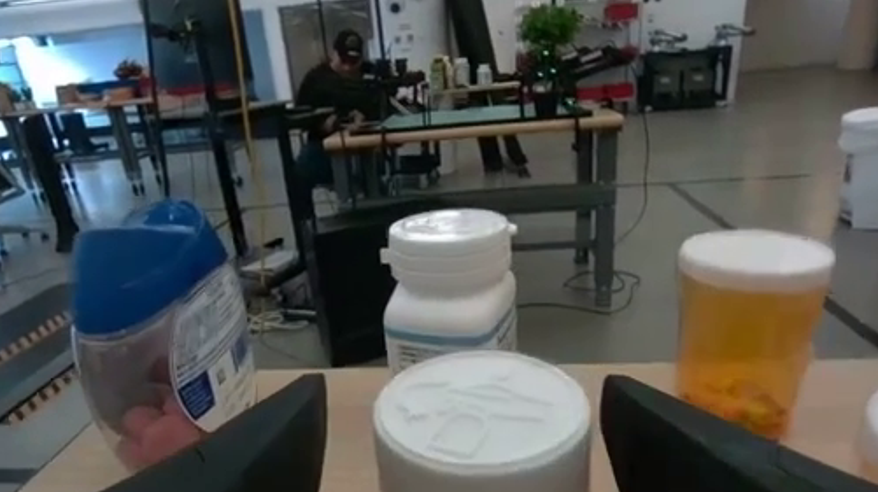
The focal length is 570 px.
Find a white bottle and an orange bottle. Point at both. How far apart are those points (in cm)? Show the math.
White bottle: at (451, 286), depth ~ 17.5 cm
Orange bottle: at (752, 328), depth ~ 18.0 cm
Offset in the image plane ~ 9.8 cm
Depth offset = 18.0 - 17.5 = 0.5 cm
Total distance = sqrt(offset in the image plane**2 + depth offset**2) = sqrt(9.8**2 + 0.5**2) = 9.8 cm
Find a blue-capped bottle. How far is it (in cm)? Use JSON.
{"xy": [163, 344], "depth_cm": 18.0}
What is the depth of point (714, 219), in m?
3.503
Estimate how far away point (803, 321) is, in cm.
17.9
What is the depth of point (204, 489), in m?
0.063
